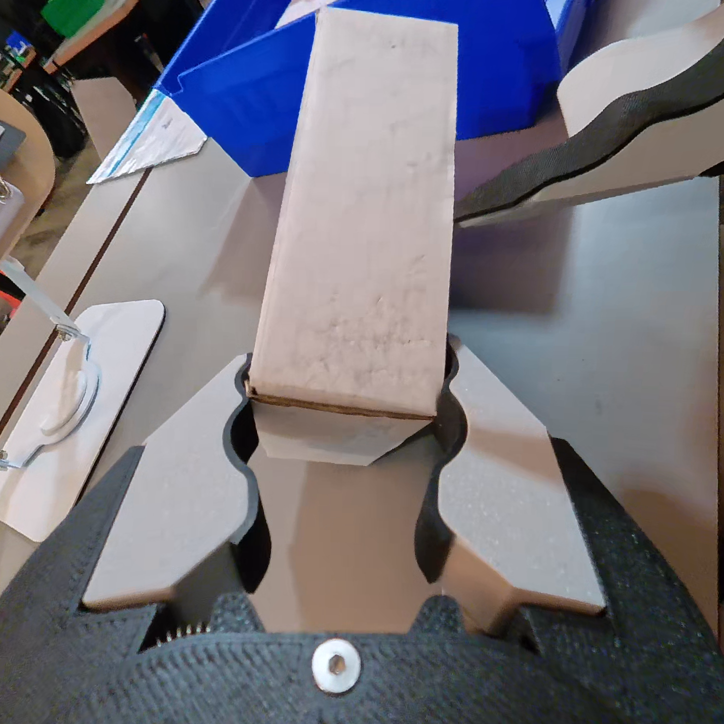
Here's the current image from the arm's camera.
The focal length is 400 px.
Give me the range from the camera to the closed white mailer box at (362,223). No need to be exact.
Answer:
Somewhere near 13 cm.
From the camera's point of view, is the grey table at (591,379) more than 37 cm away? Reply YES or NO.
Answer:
NO.
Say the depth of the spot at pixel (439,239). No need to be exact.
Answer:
Its depth is about 13 cm.
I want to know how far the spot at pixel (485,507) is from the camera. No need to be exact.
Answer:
That's 8 cm.
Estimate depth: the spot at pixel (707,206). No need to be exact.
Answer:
The camera is 20 cm from the spot at pixel (707,206).
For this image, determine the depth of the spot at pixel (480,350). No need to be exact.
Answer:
Roughly 21 cm from the viewpoint.
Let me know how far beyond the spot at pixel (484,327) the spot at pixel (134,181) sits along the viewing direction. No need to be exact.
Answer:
36 cm.
